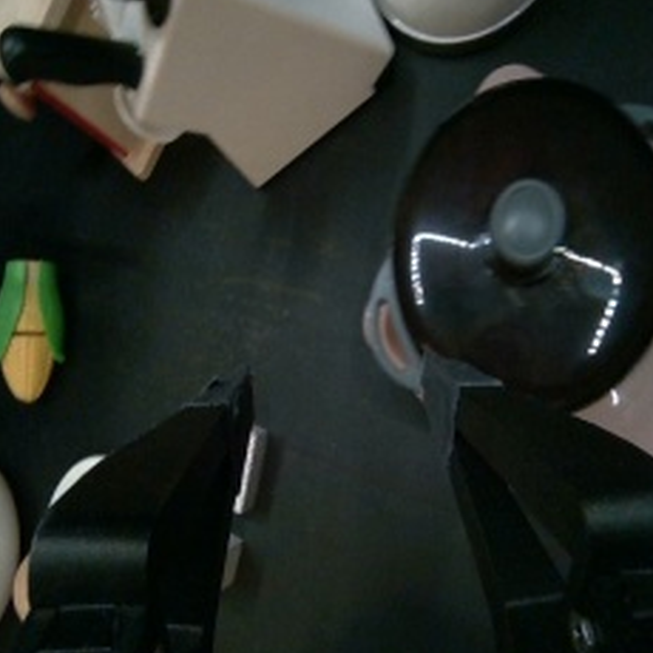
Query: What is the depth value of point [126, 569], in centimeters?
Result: about 6.9 centimeters
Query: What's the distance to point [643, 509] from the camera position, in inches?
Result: about 2.9 inches
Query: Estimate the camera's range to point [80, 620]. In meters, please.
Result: about 0.068 meters
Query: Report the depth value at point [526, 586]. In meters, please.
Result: about 0.103 meters
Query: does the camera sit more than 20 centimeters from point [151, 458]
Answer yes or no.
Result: no
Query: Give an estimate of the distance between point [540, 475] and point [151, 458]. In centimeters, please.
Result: about 7.6 centimeters
